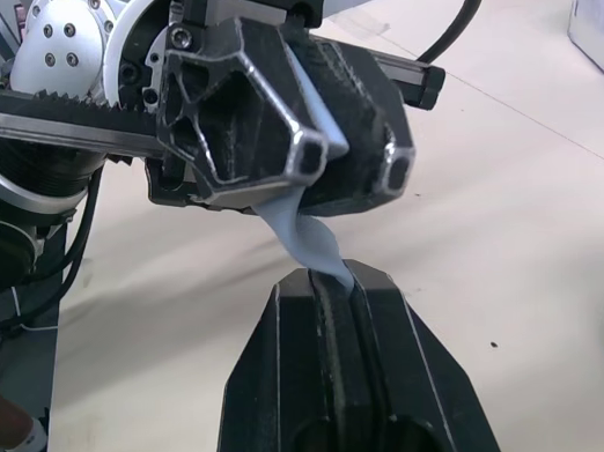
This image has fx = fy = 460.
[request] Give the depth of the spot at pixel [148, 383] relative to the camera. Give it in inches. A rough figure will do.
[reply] 10
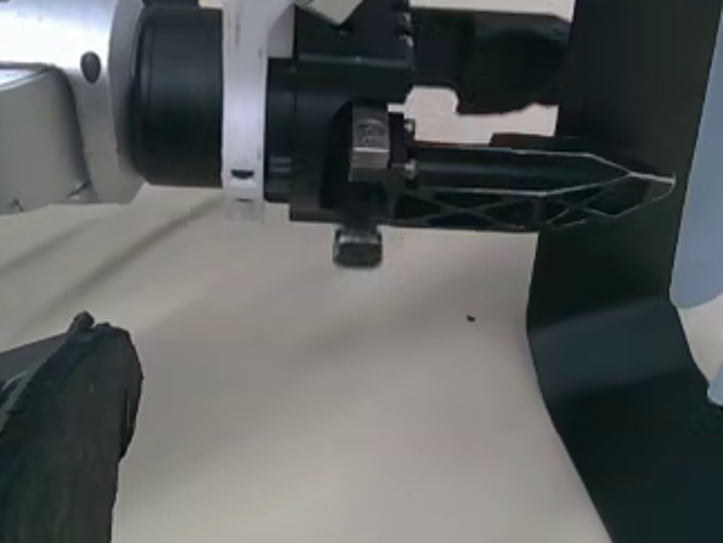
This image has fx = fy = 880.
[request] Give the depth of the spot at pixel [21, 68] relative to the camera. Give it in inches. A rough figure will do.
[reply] 8
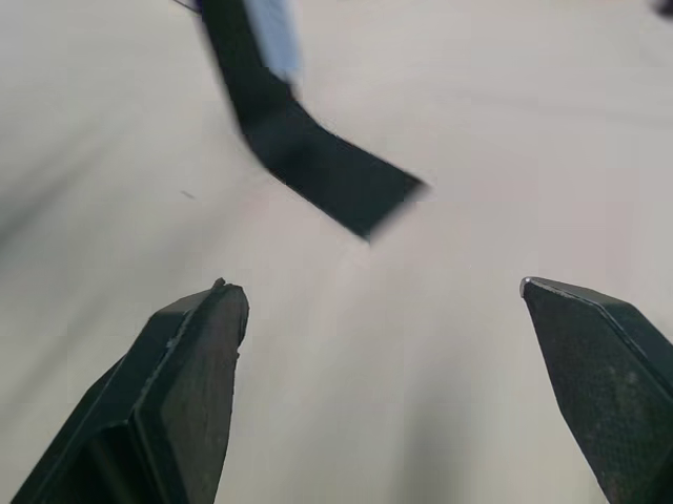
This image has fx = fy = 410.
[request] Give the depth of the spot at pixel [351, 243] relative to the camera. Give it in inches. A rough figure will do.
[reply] 9
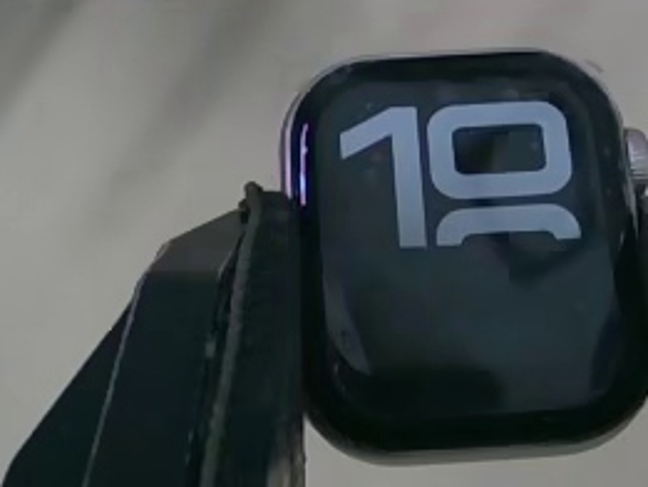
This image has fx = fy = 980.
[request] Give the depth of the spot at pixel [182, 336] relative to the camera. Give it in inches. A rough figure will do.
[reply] 3
